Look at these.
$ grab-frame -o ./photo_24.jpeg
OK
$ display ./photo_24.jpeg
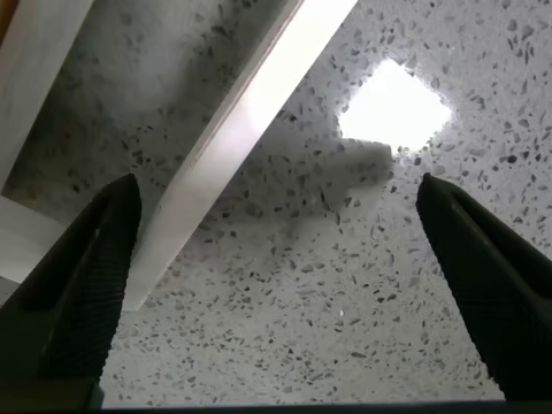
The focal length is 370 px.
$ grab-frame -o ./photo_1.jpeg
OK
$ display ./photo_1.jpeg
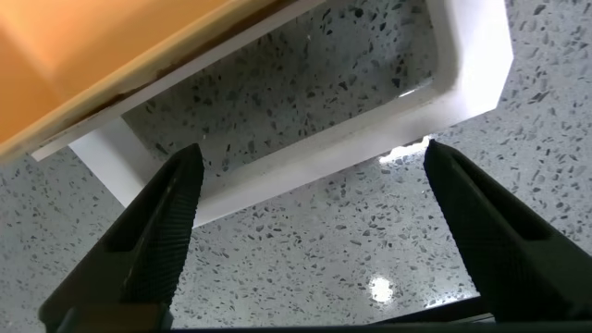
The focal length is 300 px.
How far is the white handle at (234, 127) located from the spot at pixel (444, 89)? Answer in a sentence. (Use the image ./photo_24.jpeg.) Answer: It comes to 8.4 centimeters.
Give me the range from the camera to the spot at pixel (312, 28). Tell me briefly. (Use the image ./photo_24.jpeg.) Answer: Estimated at 8.5 centimeters.
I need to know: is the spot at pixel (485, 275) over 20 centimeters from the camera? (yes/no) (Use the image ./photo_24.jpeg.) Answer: No
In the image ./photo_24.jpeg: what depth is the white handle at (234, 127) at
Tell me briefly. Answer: Somewhere near 9.2 centimeters.
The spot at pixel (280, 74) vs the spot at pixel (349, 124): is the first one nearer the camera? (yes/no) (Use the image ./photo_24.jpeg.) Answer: Yes
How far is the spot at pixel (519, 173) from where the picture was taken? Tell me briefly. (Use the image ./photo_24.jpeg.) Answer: 15.1 centimeters, roughly.
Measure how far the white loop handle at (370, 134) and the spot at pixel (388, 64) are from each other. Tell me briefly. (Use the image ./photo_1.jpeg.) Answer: Roughly 3.9 centimeters.
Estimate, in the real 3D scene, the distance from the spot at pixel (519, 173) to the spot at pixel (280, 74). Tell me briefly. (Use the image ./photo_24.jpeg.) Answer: Roughly 11.4 centimeters in a straight line.
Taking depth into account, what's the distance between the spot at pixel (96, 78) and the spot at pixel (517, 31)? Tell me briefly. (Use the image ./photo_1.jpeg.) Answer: Somewhere around 17.4 centimeters.
